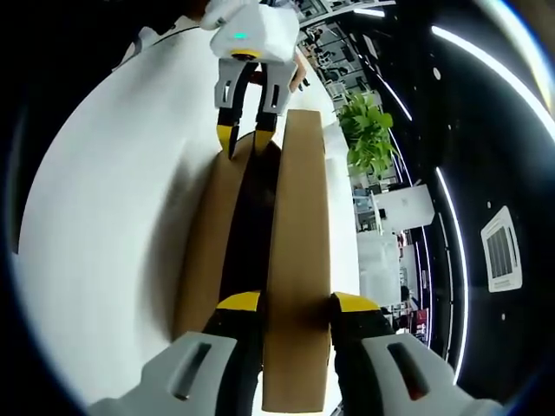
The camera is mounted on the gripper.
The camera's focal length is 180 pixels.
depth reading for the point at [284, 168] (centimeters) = 14.8
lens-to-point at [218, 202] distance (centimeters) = 19.4
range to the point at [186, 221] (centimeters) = 20.7
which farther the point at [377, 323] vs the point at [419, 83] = point at [419, 83]
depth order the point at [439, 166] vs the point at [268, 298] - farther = point at [439, 166]
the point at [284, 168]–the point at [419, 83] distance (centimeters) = 473.5
